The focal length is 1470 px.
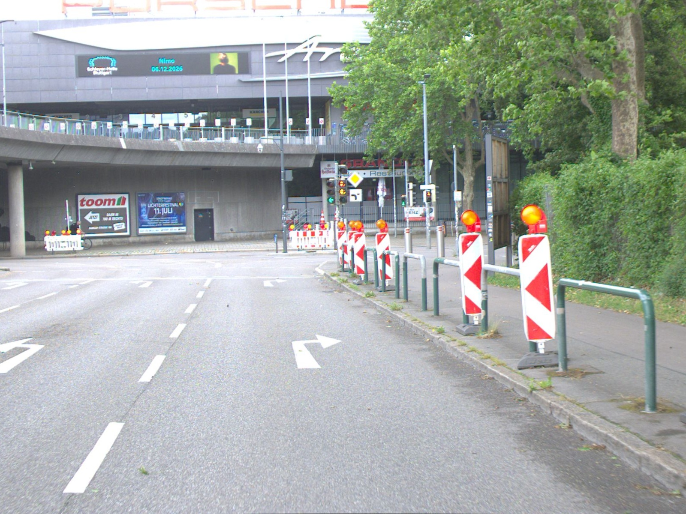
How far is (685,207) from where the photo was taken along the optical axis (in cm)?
2316

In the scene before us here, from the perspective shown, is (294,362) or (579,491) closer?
(579,491)

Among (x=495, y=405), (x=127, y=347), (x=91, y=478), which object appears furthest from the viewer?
(x=127, y=347)

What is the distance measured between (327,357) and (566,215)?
50.3ft

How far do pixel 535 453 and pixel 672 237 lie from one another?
1464 centimetres

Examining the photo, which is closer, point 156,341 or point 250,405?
point 250,405

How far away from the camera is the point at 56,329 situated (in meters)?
22.4

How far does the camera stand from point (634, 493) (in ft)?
27.7

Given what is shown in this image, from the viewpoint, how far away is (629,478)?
8816mm

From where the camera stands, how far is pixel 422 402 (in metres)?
12.7

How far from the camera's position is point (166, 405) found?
12650mm

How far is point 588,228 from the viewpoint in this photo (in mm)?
28165

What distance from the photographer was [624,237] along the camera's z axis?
26521 millimetres

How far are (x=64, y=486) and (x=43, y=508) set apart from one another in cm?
72

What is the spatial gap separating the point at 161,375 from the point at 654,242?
38.6ft

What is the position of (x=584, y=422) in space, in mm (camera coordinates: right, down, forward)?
(1761, 1204, 10726)

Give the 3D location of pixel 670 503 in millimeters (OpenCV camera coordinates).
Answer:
(1762, 1323, 7899)

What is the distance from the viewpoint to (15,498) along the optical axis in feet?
27.3

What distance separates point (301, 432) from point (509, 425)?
1611 mm

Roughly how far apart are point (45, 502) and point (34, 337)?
41.3ft

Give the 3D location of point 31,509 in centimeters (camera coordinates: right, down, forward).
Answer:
(-170, 137, 804)

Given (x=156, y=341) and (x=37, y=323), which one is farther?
(x=37, y=323)

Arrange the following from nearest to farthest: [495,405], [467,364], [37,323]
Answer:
[495,405], [467,364], [37,323]
